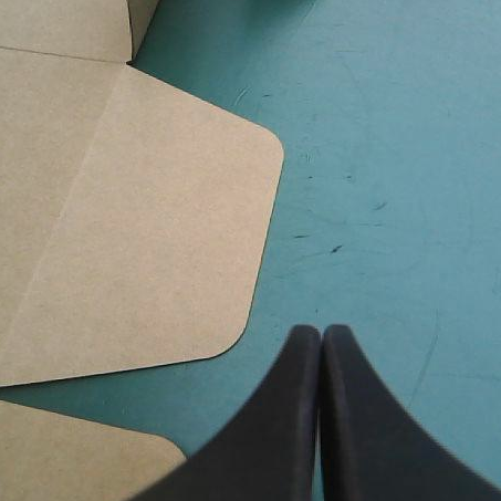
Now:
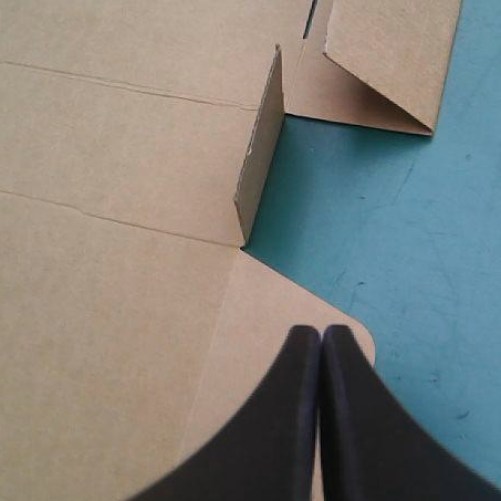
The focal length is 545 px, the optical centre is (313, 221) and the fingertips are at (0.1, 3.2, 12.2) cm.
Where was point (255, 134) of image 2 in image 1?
out of view
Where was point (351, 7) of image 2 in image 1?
out of view
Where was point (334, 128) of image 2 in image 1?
out of view
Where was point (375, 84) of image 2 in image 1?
out of view
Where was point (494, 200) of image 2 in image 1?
[401, 23]
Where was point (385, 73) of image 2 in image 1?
out of view
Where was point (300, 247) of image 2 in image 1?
[197, 63]
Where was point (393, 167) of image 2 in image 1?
out of view
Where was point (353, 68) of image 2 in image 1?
out of view
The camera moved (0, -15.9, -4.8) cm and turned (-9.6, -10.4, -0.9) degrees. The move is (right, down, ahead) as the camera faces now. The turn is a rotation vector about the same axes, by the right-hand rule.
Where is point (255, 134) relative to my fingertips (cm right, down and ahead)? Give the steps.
Same point in image 1: out of view, so can't triangulate
Depth by eye ≈ 31.5 cm
Right of the camera = (x − centre x) × depth / focal length = (255 − 313) × 31.5 / 545 = -3.4 cm
Down from the camera = (y − centre y) × depth / focal length = (134 − 221) × 31.5 / 545 = -5.0 cm
Offset = (right, down, depth) − fingertips = (-3.4, -5.0, 31.5) − (0.1, 3.2, 12.2) = (-3.5, -8.2, 19.3) cm
If I closed now, would that point be between the fingertips? no
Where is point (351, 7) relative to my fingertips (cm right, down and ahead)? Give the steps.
Same point in image 1: out of view, so can't triangulate
Depth by eye ≈ 31.6 cm
Right of the camera = (x − centre x) × depth / focal length = (351 − 313) × 31.6 / 545 = 2.2 cm
Down from the camera = (y − centre y) × depth / focal length = (7 − 221) × 31.6 / 545 = -12.4 cm
Offset = (right, down, depth) − fingertips = (2.2, -12.4, 31.6) − (0.1, 3.2, 12.2) = (2.1, -15.6, 19.4) cm
If I closed now, would that point be between the fingertips? no
